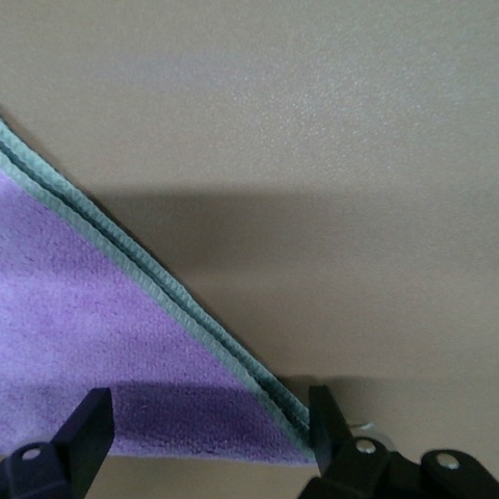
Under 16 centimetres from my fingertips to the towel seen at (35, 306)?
yes
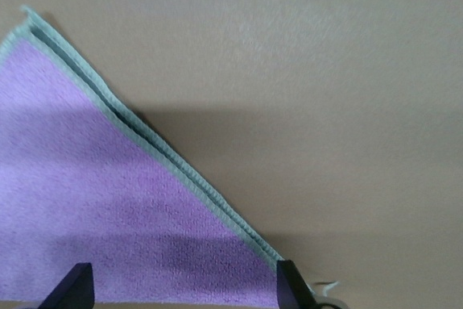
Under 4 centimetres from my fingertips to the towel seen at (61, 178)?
no
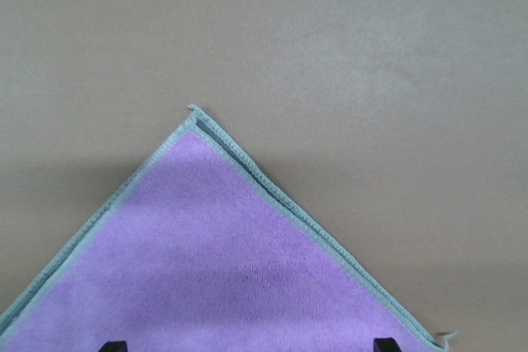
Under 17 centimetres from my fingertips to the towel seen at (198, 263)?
yes
